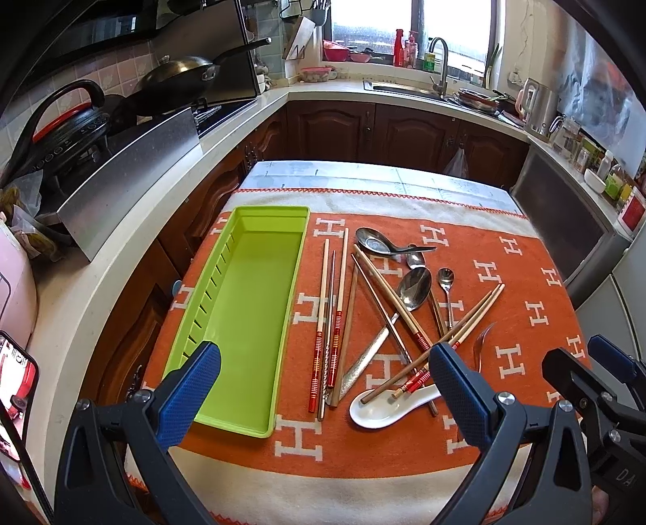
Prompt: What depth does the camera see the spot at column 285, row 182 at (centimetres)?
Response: 48.8 cm

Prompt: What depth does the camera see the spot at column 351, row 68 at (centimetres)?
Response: 103.6 cm

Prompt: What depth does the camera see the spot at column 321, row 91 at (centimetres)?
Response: 77.7 cm

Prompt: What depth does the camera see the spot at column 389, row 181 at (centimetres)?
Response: 49.2 cm

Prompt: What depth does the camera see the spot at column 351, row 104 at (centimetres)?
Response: 80.2 cm

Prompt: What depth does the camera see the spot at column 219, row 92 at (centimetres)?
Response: 71.1 cm

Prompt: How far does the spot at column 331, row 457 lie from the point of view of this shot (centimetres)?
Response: 19.2 cm

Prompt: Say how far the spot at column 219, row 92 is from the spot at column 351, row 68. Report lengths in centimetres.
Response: 79.4 cm

